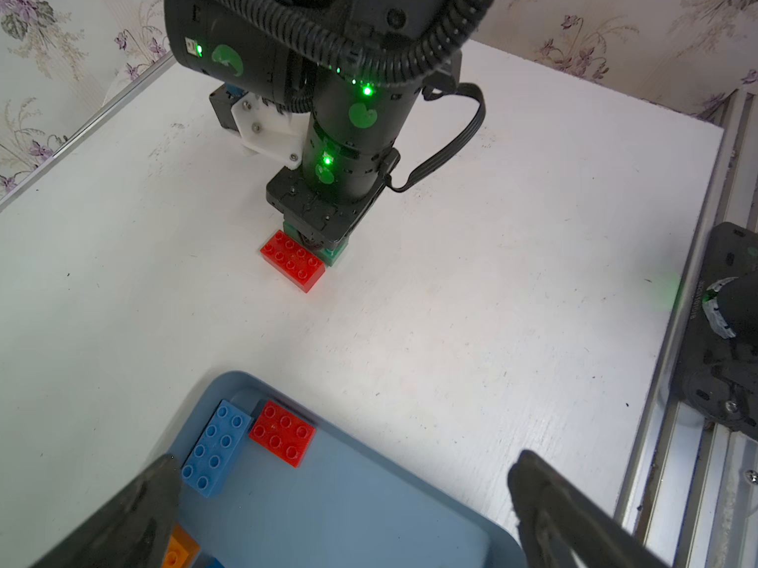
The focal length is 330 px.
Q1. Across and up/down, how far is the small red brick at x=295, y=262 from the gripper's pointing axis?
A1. Left by 5.4 centimetres and down by 5.4 centimetres

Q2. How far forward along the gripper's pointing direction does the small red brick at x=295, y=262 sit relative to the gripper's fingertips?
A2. Approx. 25.5 centimetres

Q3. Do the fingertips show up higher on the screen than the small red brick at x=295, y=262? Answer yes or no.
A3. No

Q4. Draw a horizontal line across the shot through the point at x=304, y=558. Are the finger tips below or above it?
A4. Above

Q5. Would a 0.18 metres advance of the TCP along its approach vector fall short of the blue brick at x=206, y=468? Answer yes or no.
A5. No

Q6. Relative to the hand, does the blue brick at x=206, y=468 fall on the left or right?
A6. Left

